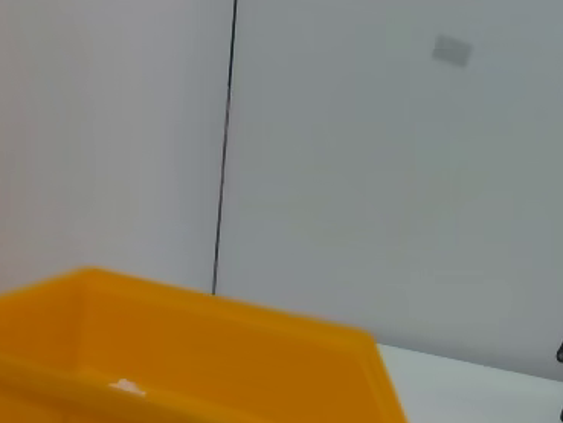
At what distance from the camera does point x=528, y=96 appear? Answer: 29.8 inches
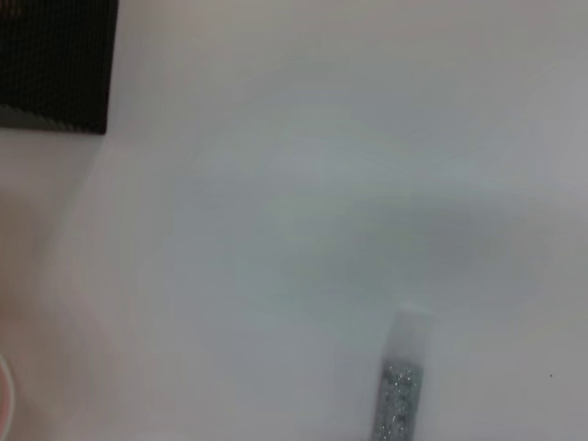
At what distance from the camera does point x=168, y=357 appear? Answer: 8.6 inches
